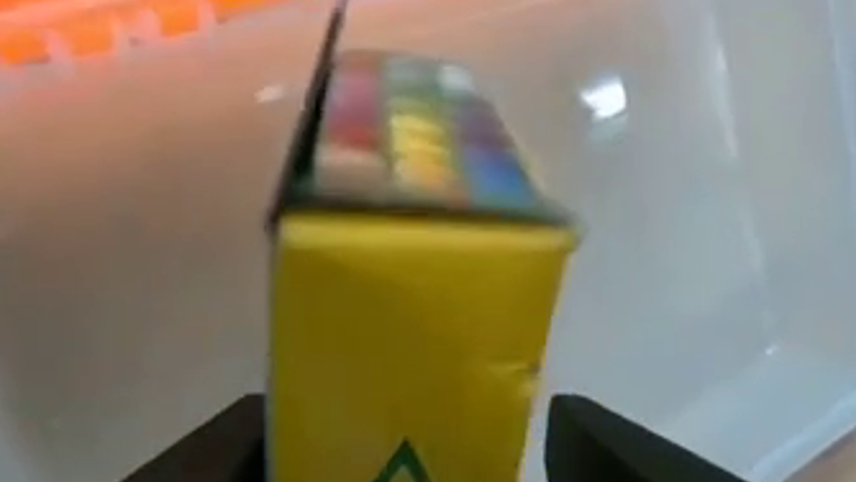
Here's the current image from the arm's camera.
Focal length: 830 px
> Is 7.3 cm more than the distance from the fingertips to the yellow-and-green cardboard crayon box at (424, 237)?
yes
